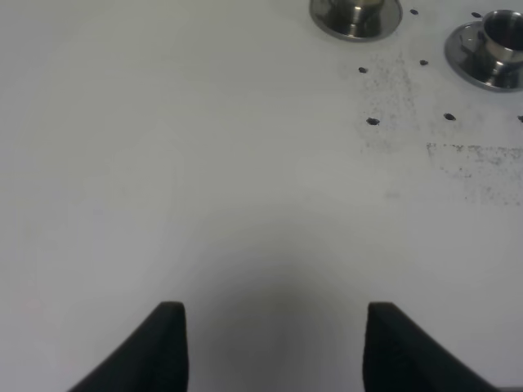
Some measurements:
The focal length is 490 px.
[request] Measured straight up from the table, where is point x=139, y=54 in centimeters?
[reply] 0.0 centimeters
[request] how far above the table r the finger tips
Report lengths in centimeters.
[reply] 18.3 centimeters
